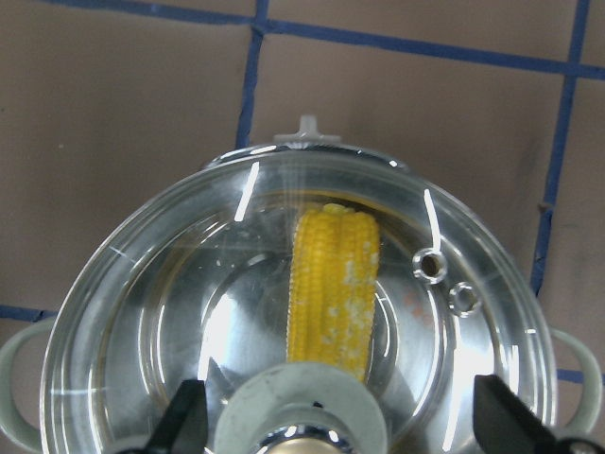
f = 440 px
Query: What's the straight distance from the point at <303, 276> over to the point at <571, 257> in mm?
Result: ~228 millimetres
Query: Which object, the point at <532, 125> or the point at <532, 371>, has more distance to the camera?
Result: the point at <532, 125>
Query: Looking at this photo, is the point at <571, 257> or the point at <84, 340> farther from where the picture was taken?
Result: the point at <571, 257>
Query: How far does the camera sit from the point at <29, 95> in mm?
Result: ~328 millimetres
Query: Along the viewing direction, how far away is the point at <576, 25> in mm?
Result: ~333 millimetres
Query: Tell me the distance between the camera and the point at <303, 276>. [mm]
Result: ~251 millimetres
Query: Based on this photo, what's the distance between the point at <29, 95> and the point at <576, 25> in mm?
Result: ~417 millimetres
